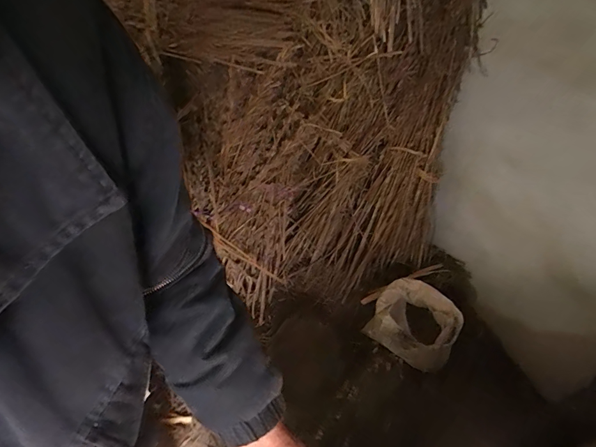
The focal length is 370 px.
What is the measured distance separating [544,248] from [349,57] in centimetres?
105.4

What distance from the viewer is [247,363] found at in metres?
0.40

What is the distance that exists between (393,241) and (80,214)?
1530mm

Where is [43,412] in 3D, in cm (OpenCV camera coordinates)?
(-14.4, 10.6, 21.0)

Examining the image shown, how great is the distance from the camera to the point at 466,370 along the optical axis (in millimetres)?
1501

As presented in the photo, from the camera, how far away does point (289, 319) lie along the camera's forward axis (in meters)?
1.52

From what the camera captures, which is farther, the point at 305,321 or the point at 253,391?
the point at 305,321

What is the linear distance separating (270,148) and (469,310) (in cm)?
110.2

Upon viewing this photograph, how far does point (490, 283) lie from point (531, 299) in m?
0.16

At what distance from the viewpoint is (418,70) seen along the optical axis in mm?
1342

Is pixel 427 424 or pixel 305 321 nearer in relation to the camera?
pixel 427 424

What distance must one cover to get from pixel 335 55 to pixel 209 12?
0.44 m

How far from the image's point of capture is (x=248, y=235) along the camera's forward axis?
4.700 ft

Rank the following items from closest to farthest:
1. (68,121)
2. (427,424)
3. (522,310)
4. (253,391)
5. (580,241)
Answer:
1. (68,121)
2. (253,391)
3. (427,424)
4. (580,241)
5. (522,310)

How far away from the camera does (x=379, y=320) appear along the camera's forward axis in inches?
54.92

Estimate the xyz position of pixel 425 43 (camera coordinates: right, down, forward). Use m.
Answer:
(0.440, -0.622, 1.283)

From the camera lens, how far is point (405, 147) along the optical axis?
1.46m

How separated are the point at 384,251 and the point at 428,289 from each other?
0.939 feet

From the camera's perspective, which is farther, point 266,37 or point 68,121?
point 266,37

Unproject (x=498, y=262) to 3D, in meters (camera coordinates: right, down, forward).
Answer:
(0.860, 0.168, 1.597)

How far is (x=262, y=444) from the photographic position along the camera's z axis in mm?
389

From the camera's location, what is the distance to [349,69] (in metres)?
1.35

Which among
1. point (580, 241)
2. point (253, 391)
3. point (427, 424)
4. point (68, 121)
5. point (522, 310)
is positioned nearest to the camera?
point (68, 121)
